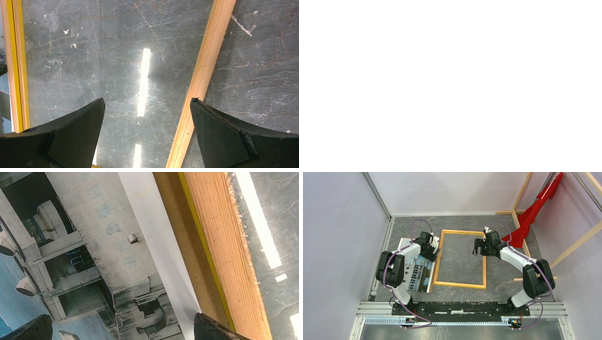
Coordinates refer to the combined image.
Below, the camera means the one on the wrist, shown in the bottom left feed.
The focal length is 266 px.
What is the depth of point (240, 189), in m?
0.124
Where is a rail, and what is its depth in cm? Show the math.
Location: (223, 231)
Endpoints: (208, 248), (245, 237)
Span in pixels = √((245 - 208)² + (248 - 237)²) = 39 px
Actual span ≈ 1.9 cm
Distance = focal length · actual span / span in pixels = 266 · 1.9 / 39 = 13.0 cm
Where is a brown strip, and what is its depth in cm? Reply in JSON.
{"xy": [181, 214], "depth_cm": 12.8}
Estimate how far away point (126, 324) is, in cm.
15.6
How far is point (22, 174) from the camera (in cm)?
12.3
